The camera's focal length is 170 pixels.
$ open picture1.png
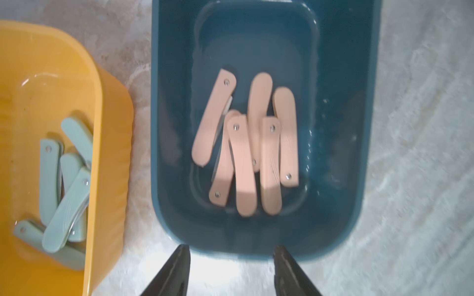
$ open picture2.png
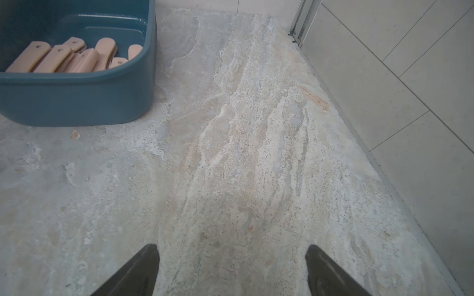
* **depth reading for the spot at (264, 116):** 227 mm
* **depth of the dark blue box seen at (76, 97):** 142 mm
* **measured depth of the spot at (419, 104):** 222 mm
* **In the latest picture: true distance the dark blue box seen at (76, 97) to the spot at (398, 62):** 396 mm
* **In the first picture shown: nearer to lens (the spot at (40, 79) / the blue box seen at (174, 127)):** The blue box seen at (174, 127)
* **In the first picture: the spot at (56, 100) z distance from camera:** 196 mm
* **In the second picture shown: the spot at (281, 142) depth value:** 209 mm
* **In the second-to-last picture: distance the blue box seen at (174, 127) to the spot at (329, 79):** 158 mm
